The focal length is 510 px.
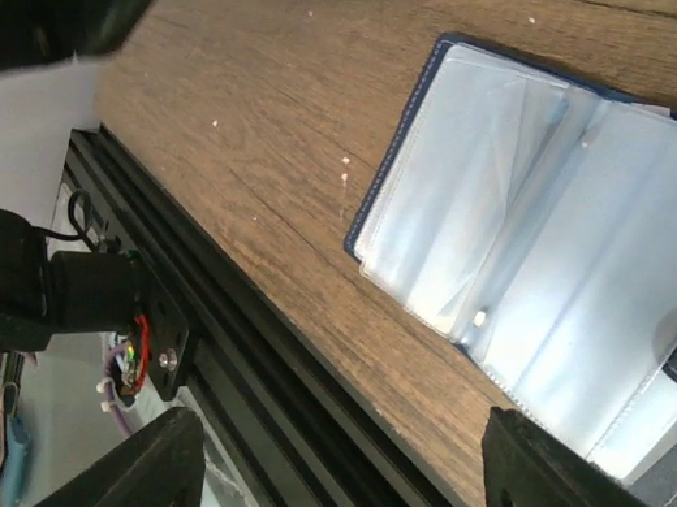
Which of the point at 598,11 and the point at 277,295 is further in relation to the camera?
the point at 277,295

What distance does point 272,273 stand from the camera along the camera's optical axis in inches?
11.44

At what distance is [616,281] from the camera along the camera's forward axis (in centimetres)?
14.7

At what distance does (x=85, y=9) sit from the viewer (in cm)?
17.9

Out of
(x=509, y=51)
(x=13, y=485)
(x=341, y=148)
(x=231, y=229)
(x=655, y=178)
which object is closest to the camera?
(x=655, y=178)

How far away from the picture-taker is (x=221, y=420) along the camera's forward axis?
1.050 ft

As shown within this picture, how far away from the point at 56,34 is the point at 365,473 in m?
0.224

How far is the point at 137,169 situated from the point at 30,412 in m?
0.428

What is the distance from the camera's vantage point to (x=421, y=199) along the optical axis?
0.200 metres

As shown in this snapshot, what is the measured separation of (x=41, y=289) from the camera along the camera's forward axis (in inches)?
13.11

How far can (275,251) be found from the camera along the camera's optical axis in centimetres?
29.0

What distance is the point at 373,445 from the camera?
0.230 meters

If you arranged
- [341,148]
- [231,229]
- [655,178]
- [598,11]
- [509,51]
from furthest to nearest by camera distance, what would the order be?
[231,229]
[341,148]
[509,51]
[598,11]
[655,178]

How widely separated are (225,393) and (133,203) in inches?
8.80

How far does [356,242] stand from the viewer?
0.224 meters

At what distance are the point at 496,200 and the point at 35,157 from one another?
0.609 meters

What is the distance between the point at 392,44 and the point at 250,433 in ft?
0.732

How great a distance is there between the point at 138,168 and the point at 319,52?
251mm

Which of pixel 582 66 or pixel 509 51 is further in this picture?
pixel 509 51

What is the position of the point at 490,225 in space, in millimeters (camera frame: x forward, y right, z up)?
(178, 53, 10)

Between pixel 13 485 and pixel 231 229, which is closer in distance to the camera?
pixel 231 229

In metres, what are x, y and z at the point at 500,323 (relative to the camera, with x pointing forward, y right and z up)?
(0.172, 0.055, -0.024)

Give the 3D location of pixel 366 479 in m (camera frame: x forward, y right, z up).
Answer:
(0.234, 0.013, -0.105)
